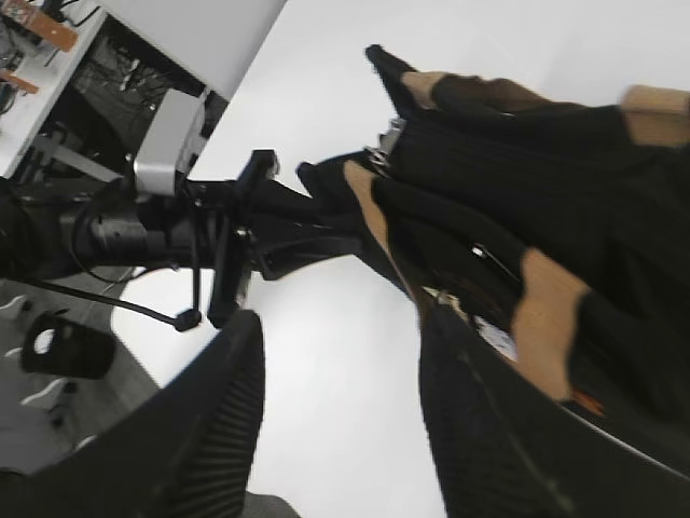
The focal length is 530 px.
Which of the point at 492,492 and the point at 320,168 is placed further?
the point at 320,168

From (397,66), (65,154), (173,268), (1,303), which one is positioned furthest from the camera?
(1,303)

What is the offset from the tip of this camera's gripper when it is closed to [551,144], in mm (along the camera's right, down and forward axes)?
(95, -69, 123)

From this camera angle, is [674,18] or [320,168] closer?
[320,168]

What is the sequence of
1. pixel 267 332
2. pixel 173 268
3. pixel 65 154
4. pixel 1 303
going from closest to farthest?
1. pixel 173 268
2. pixel 267 332
3. pixel 65 154
4. pixel 1 303

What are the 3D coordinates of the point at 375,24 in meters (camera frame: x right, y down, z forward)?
(0.035, -0.262, 0.649)

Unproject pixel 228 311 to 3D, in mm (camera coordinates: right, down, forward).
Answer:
(-76, 46, 339)

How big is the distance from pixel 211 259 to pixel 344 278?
184mm

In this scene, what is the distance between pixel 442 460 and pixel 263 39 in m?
0.800

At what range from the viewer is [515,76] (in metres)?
0.481

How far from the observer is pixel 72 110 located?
1.720 metres

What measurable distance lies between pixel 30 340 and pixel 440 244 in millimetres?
2123

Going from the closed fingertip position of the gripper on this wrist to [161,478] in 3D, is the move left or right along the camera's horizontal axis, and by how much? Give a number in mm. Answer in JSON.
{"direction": "left", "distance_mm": 20}

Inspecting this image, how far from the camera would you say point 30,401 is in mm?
2017

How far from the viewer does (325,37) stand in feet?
2.326

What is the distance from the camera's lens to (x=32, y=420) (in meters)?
1.963

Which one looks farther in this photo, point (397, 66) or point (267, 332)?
point (267, 332)

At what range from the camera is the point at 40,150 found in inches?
61.42

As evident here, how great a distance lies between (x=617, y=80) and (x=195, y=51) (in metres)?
0.555

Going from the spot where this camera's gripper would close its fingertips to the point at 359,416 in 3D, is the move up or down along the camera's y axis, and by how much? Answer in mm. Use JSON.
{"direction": "down", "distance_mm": 124}

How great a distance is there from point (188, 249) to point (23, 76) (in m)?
1.463

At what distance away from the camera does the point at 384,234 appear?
0.290 metres

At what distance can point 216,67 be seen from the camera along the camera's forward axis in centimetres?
77.4

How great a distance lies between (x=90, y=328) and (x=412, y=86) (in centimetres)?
205.3

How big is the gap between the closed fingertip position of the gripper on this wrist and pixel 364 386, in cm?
35.1

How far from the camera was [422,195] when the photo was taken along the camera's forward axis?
0.885 feet

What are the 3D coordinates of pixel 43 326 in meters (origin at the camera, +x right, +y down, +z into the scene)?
(-1.133, 0.325, 1.990)
